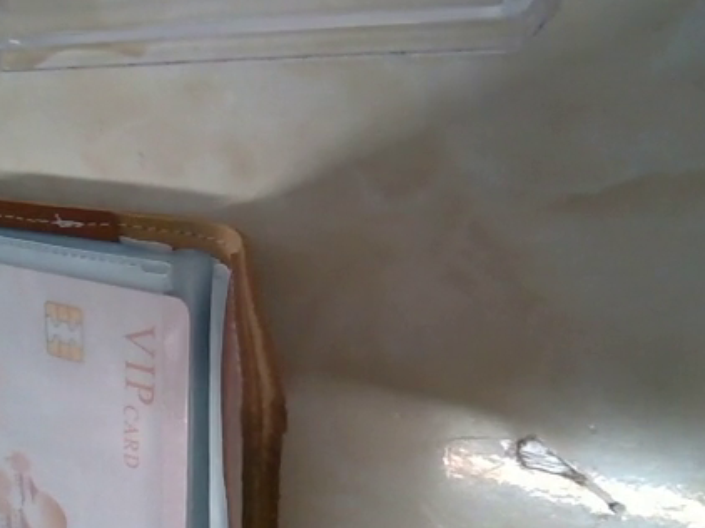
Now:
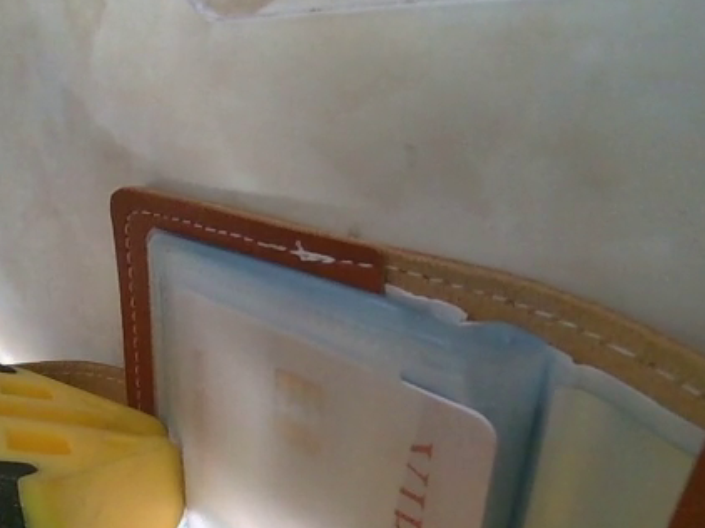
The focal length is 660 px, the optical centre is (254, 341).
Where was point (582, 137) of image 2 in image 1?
[232, 143]
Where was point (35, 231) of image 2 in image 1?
out of view
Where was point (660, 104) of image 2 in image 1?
[266, 123]
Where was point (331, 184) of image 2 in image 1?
[91, 182]
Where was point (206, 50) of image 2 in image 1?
out of view
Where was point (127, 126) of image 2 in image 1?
out of view
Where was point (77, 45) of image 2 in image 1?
out of view
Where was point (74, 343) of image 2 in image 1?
out of view
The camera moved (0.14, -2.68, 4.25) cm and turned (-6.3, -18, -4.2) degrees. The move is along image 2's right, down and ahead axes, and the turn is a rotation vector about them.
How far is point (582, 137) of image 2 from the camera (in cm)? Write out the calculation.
Match in image 1: (232, 143)
Lens distortion: small
Corrected for the turn = (232, 143) rotated by (6.3, 18, 4.2) degrees = (467, 56)
Parallax in x = 467 - 582 = -115 px
Pixels from centre = 467 - 254 = 213 px
Depth = (focal length · move right - pixels from centre · move ahead) / parallax = (660 · 0.14 - 213 · 4.25) / (-115) = (92.4 - 905.25) / (-115) = -812.85 / (-115) = 7.1 cm
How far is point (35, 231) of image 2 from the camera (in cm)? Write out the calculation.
Match in image 1: out of view, so can't triangulate
Depth ≈ 15.3 cm
